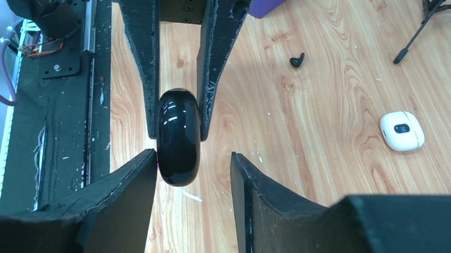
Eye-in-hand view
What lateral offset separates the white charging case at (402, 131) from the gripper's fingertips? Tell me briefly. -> About 26.3 centimeters right.
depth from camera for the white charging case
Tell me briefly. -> Roughly 35.1 centimeters from the viewpoint.
